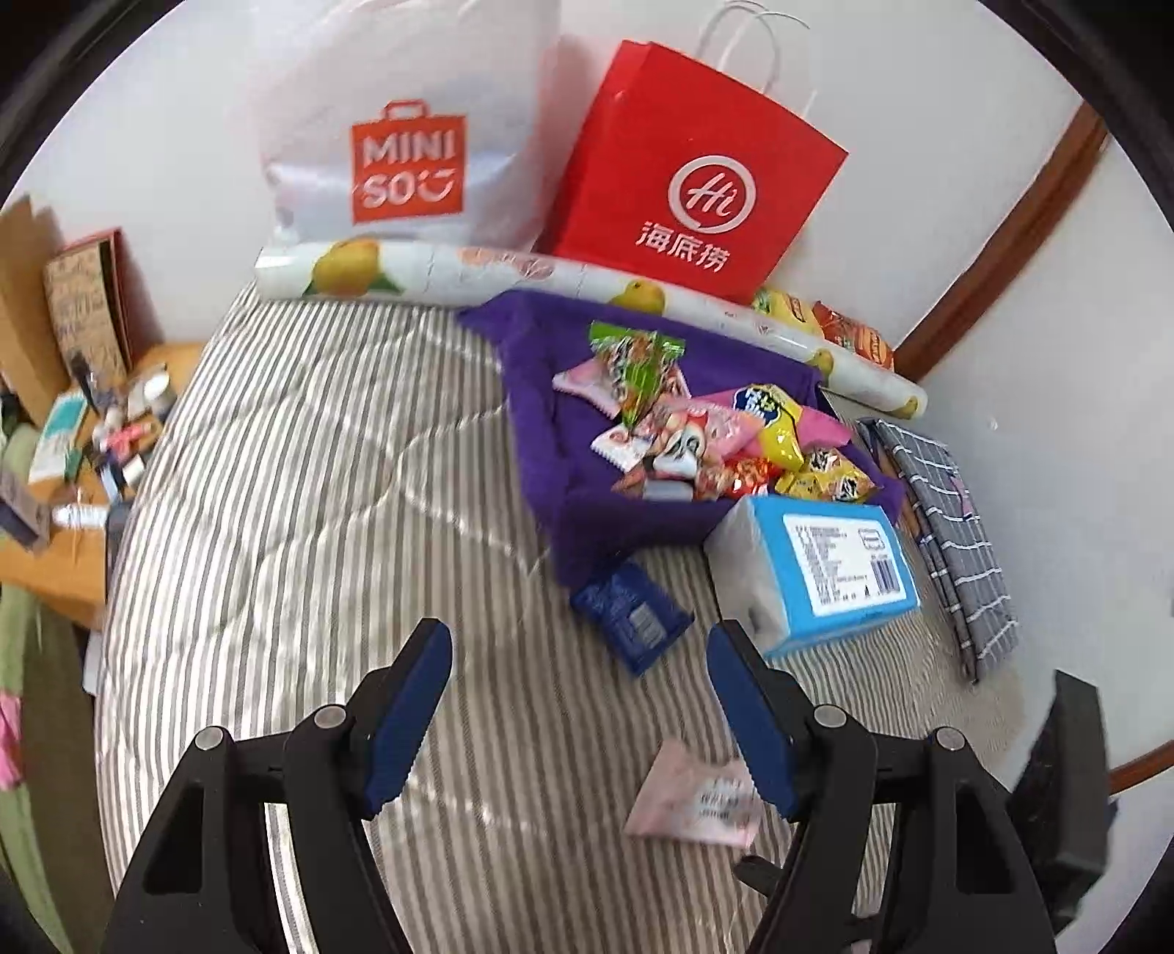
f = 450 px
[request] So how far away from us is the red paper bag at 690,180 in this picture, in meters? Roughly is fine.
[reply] 0.31 m
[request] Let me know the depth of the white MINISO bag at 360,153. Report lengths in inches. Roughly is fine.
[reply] 9 in
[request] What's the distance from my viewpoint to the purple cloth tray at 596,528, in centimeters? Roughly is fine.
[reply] 24 cm
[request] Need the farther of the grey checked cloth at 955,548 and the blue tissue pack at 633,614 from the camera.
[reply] the grey checked cloth
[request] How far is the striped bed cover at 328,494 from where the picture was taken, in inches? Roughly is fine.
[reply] 9 in
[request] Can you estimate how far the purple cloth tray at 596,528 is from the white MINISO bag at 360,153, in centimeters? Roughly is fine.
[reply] 33 cm
